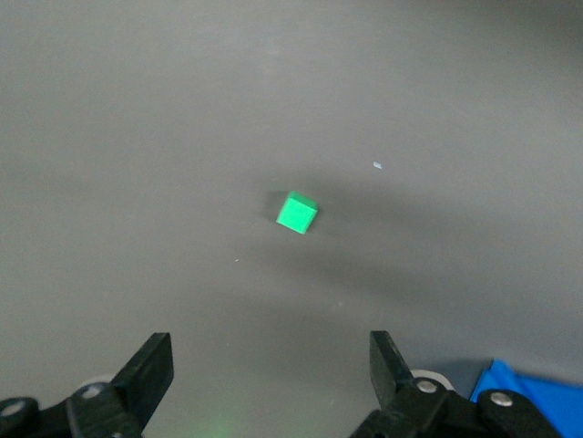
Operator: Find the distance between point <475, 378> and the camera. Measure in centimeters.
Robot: Approx. 54.3 cm.
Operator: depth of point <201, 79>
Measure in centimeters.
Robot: Approx. 41.2 cm.
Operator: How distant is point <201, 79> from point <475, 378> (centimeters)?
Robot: Approx. 57.9 cm.
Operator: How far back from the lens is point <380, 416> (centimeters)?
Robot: Approx. 8.7 cm.
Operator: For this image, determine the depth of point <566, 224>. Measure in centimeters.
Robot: Approx. 45.1 cm.
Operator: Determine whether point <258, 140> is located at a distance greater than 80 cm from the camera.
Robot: No.
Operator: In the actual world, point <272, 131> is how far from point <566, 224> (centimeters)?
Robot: Approx. 39.3 cm.
